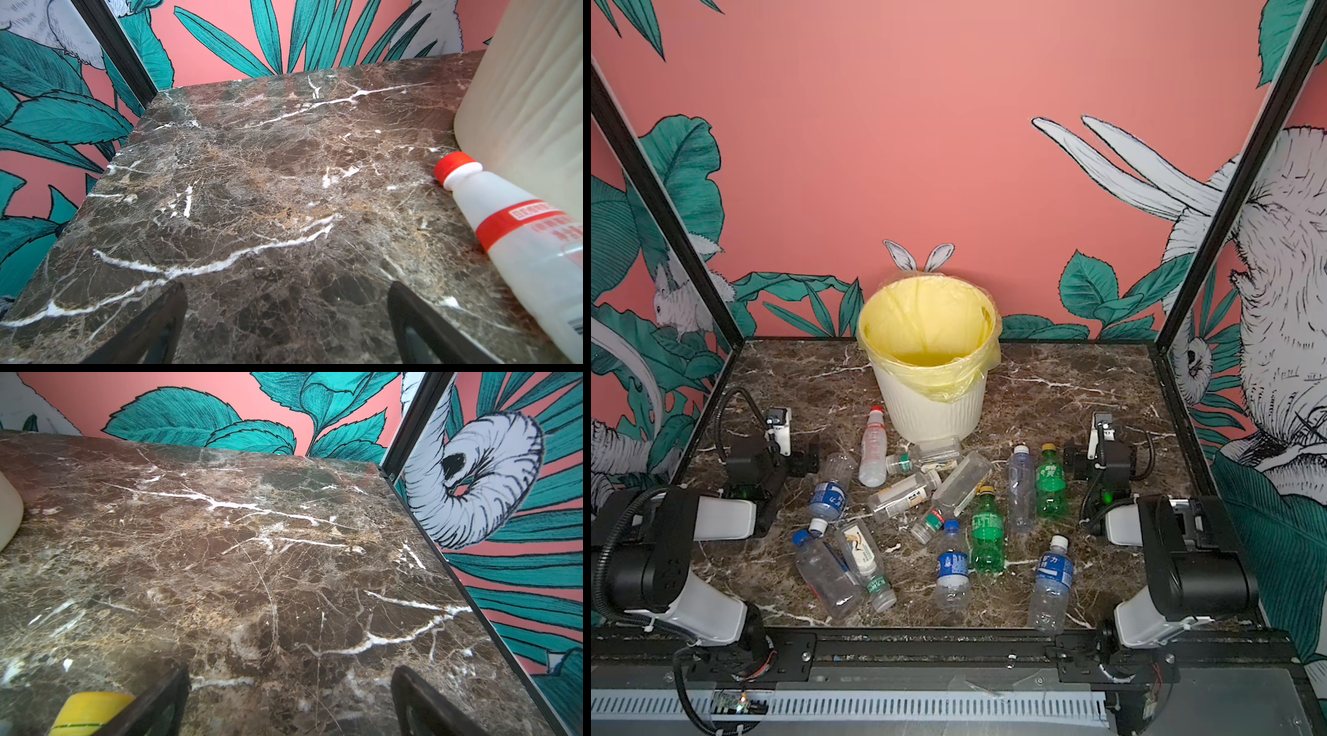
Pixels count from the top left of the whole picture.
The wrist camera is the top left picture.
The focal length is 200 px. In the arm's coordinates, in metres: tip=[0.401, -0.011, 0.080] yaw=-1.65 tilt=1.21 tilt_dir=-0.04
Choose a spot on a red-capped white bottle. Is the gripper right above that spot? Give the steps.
Red-capped white bottle: pixel (517, 252)
Where the gripper would land: (297, 320)
Error right in the image ~ 0.138 m
Error up in the image ~ 0.024 m
Image right, in the arm's axes = (cos(yaw), sin(yaw)) = (cos(-1.65), sin(-1.65)) = (-0.079, -0.997)
Image up, in the arm's axes = (-sin(yaw), cos(yaw)) = (0.997, -0.079)
Move = error right * image right + error up * image up = 0.138 * (-0.079, -0.997) + 0.024 * (0.997, -0.079) = (0.013, -0.139) m
New position = tip + move = (0.401, -0.011) + (0.013, -0.139) = (0.414, -0.150) m
Length of the move = sqrt(0.013**2 + (-0.139)**2) = 0.140 m
Lined up (within 0.02 m)? 0.140 >= 0.02, so no
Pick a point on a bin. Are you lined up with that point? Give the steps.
Bin: pixel (520, 110)
Where the gripper would land: (297, 320)
Error right in the image ~ 0.180 m
Error up in the image ~ 0.112 m
Image right, in the arm's axes = (cos(yaw), sin(yaw)) = (cos(-1.65), sin(-1.65)) = (-0.079, -0.997)
Image up, in the arm's axes = (-sin(yaw), cos(yaw)) = (0.997, -0.079)
Move = error right * image right + error up * image up = 0.180 * (-0.079, -0.997) + 0.112 * (0.997, -0.079) = (0.097, -0.188) m
New position = tip + move = (0.401, -0.011) + (0.097, -0.188) = (0.498, -0.199) m
Length of the move = sqrt(0.097**2 + (-0.188)**2) = 0.212 m
Lined up (within 0.02 m)? 0.212 >= 0.02, so no
